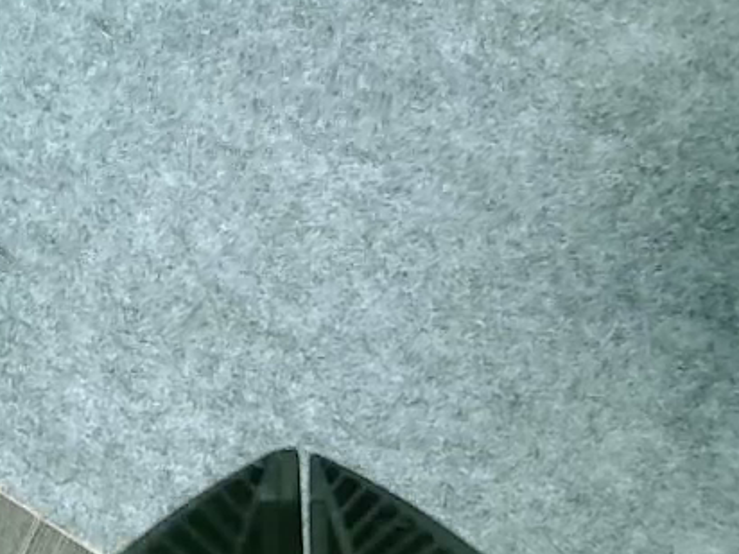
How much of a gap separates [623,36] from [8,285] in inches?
8.11

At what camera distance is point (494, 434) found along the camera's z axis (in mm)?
243

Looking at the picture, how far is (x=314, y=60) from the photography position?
24.5 centimetres

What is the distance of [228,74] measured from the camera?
0.821 feet

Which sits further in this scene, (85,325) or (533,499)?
(85,325)

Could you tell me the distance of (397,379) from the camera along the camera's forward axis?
24.7 cm

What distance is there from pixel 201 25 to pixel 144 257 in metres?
0.073

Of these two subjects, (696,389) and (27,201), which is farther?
(27,201)

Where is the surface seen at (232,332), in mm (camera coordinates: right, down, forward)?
(-44, 18, 256)

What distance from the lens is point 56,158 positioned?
10.34 inches

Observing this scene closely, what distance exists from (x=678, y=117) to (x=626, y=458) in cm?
9.7

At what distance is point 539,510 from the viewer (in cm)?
24.2

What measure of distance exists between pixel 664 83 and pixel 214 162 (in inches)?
5.18

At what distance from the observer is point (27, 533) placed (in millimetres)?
1004

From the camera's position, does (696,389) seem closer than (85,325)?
Yes

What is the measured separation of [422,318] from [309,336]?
0.036 metres

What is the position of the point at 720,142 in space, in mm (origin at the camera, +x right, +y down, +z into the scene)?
(94, -36, 226)

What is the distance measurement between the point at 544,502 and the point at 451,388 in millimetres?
44

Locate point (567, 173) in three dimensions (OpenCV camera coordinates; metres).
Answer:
(0.056, -0.029, 0.234)

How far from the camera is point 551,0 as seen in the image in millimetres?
232

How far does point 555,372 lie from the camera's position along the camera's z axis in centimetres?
23.8
